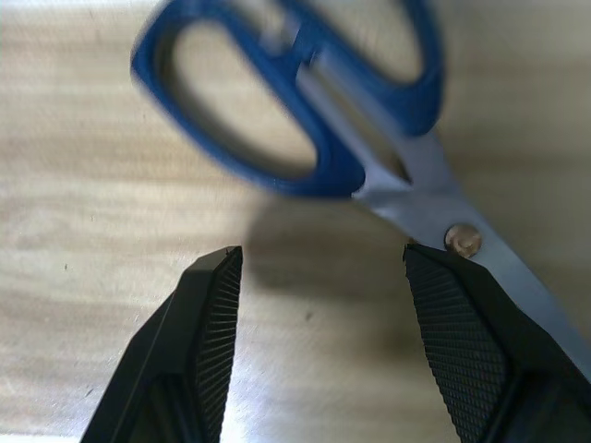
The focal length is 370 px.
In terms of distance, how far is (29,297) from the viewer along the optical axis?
119 millimetres

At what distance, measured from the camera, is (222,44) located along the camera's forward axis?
11.2 cm

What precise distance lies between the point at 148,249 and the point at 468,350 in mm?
94

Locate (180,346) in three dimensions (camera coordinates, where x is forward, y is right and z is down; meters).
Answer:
(0.063, -0.020, 0.021)

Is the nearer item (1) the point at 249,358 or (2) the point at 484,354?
(2) the point at 484,354

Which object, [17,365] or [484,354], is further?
[17,365]

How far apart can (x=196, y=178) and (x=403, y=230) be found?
65 mm

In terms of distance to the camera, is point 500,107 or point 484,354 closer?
point 484,354

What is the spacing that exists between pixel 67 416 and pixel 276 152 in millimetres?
109

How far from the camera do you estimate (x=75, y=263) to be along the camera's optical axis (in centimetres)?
11.8

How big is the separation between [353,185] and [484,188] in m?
0.04

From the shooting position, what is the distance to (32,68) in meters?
0.12

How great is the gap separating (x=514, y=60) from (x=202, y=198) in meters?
0.10

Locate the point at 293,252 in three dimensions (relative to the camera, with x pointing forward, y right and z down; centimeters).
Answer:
(11.2, -0.1, 0.9)

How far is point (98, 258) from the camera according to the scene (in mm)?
118

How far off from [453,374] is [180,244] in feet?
0.28

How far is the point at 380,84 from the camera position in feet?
0.34

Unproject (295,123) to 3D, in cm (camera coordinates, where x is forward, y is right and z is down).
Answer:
(11.1, 0.0, -3.1)

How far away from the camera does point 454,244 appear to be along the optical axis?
10.0 cm

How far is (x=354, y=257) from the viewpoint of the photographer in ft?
0.36

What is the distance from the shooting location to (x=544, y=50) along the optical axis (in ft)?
0.35
